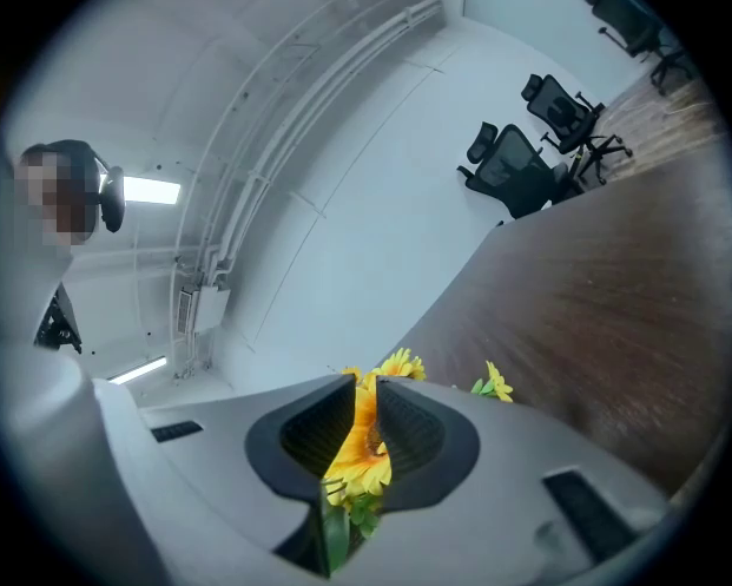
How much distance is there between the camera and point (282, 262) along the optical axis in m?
2.17

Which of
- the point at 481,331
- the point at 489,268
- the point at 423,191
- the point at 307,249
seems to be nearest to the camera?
the point at 481,331

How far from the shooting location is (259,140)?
1.70 meters

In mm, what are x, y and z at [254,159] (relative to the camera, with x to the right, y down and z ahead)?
(-1509, -1773, 1789)

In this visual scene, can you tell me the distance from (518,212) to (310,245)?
2078 mm

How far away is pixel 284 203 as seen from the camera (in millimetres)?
1992

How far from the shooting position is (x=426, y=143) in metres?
1.41

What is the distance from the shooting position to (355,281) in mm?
1935

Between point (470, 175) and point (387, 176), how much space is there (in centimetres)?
81.5

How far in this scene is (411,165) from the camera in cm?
151.3

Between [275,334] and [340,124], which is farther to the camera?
[275,334]

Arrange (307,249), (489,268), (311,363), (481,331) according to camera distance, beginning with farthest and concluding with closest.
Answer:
(311,363) > (307,249) > (489,268) > (481,331)

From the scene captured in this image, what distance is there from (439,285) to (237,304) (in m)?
3.03

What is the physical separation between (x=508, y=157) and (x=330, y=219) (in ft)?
5.65

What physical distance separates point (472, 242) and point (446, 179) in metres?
0.66

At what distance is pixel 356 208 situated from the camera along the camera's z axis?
1765 mm

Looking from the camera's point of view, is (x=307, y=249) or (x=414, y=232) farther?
(x=307, y=249)

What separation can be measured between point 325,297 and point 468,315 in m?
1.83

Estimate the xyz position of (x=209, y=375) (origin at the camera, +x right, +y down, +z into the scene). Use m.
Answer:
(-3.562, 1.923, 3.083)

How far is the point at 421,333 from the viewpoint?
619 millimetres

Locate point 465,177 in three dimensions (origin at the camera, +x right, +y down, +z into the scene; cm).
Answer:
(95.9, -110.7, 139.0)

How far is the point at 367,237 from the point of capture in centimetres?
180.2

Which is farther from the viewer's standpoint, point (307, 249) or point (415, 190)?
point (307, 249)
